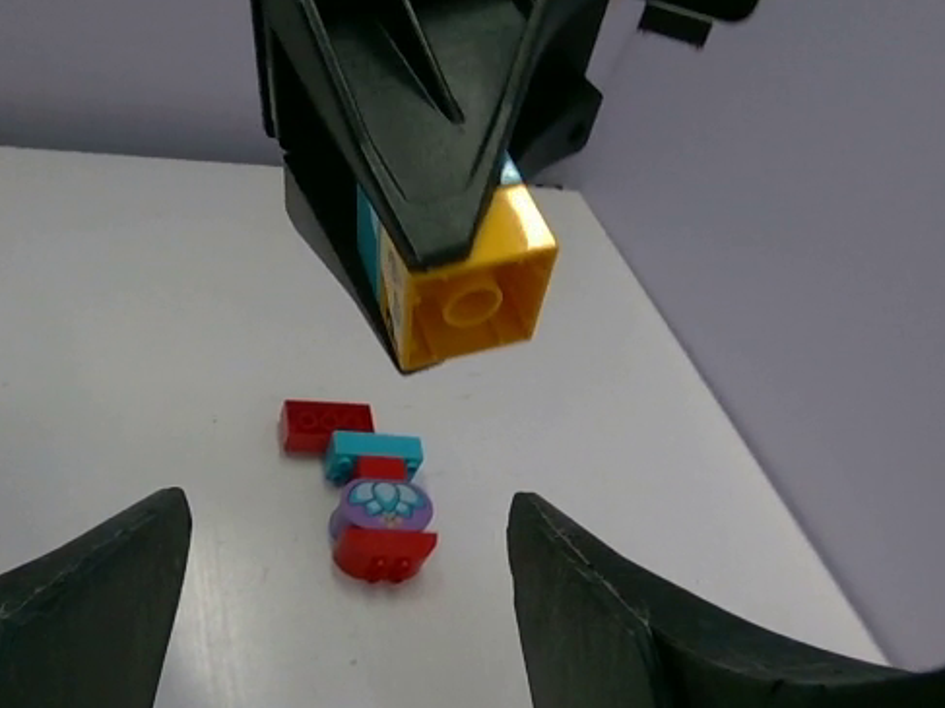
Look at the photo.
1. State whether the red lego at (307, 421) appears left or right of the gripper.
left
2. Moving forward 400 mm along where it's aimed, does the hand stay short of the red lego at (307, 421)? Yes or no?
no
